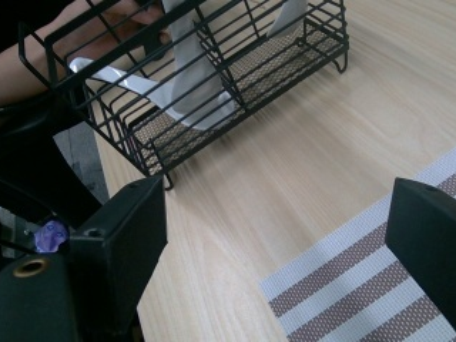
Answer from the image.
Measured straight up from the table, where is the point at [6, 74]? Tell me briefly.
It's 3.3 inches up.

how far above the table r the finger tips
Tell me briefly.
The drop is 4.3 inches.

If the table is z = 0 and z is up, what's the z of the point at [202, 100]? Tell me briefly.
Its height is 2.4 inches.

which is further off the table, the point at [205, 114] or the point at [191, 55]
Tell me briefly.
It's the point at [191, 55].

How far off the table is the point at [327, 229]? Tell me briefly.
It's 0.0 inches up.

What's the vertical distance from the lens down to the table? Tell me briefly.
It's 8.1 inches up.

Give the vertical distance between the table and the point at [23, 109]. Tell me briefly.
Its height is 1.8 inches.

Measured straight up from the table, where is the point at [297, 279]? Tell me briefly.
Its height is 0.0 inches.

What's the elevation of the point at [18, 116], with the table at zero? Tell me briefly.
Its height is 1.7 inches.

